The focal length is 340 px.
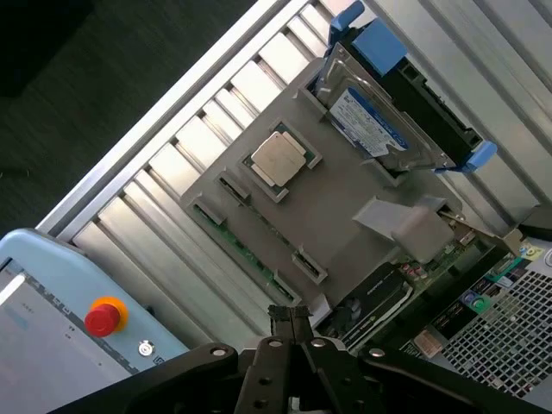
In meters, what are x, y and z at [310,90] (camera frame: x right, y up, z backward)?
(0.032, 0.111, -0.310)

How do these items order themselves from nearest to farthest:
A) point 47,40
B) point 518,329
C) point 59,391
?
point 518,329, point 59,391, point 47,40

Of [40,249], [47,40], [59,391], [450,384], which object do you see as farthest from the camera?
[47,40]

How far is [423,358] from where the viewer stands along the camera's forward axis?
323 mm

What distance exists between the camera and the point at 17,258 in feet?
1.055

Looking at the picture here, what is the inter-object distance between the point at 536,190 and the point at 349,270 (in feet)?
0.702

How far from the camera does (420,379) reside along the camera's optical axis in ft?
0.284

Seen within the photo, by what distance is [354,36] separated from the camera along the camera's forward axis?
0.631 feet

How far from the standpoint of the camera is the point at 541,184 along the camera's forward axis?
353 millimetres

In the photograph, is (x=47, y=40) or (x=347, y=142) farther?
(x=47, y=40)

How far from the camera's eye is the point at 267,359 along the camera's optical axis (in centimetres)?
9.6

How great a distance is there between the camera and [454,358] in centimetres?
29.2

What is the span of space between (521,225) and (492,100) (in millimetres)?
131

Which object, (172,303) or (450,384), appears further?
(172,303)

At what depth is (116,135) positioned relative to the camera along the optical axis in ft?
3.957

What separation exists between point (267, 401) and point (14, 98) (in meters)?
1.510

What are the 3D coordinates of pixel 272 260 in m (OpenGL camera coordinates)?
(-0.003, -0.052, -0.355)

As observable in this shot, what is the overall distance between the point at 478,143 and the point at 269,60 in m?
0.223

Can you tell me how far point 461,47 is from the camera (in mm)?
342

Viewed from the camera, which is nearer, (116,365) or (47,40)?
(116,365)

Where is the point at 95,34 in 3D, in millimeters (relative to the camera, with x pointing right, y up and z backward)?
(-627, 616, -1170)

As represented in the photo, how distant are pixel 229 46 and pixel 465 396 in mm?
350

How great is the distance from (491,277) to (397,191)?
0.410 feet
